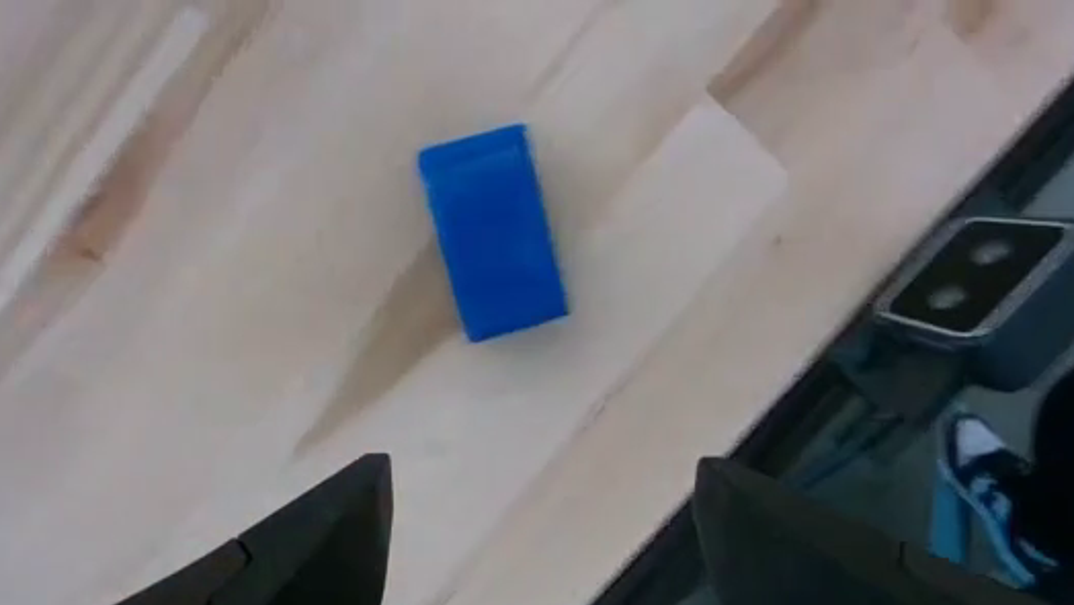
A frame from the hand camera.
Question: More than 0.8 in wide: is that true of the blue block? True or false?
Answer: true

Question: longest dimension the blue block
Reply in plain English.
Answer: Somewhere around 2.5 in.

